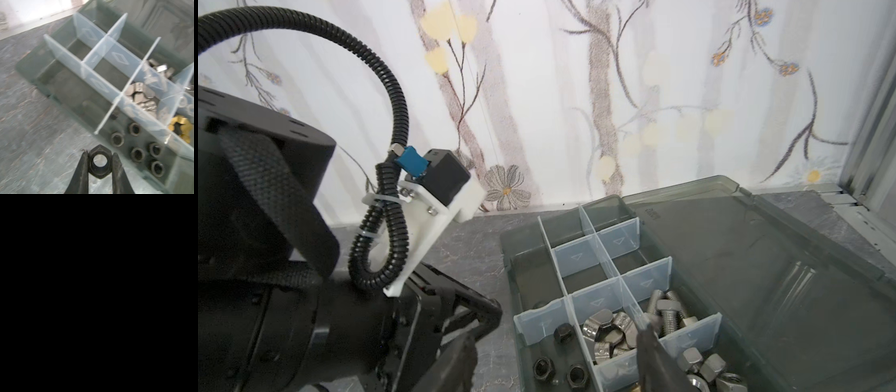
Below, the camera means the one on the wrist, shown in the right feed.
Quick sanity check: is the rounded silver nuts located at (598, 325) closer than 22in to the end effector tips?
Yes
